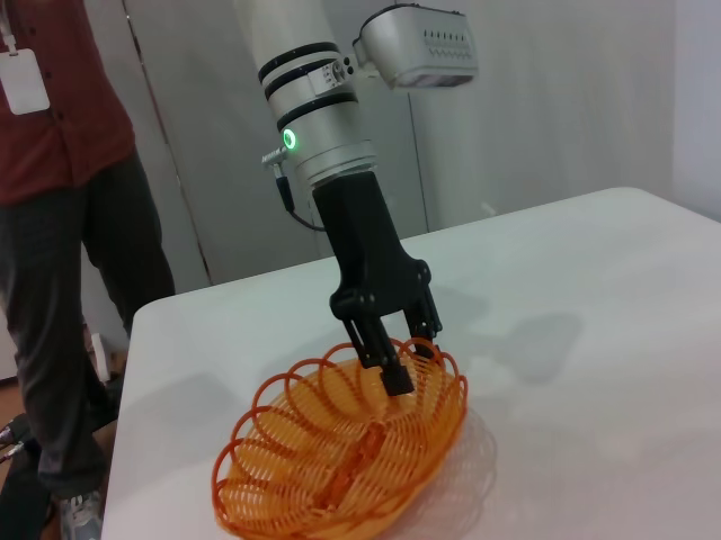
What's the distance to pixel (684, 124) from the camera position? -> Around 0.79 metres.
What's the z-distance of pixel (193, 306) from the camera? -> Around 0.72 metres.
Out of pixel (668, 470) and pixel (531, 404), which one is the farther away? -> Pixel (531, 404).
